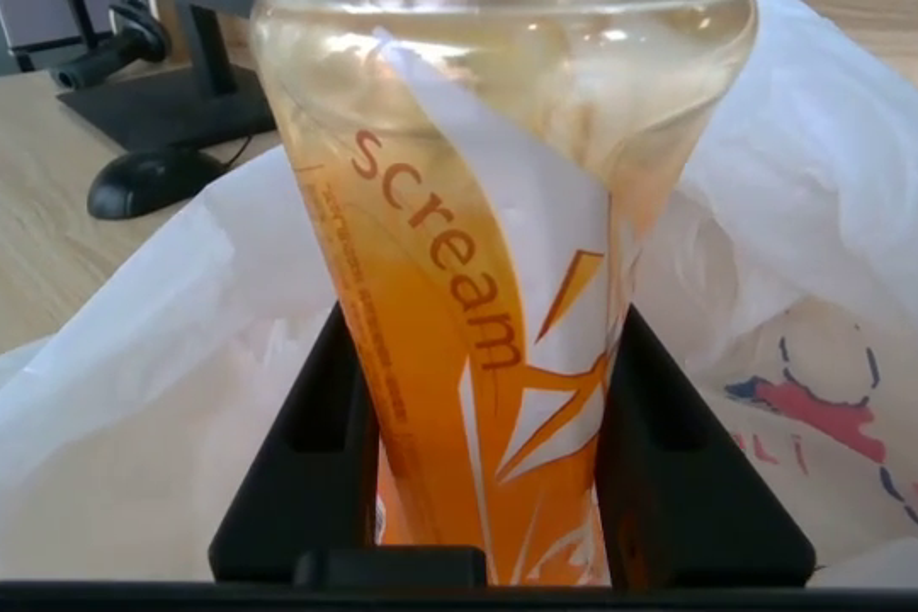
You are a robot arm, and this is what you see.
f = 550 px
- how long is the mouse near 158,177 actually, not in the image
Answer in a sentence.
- The maximum extent of the mouse near 158,177 is roughly 3.4 inches.
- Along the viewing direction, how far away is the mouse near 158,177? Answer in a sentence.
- The camera sees the mouse near 158,177 at a depth of 14.0 inches.
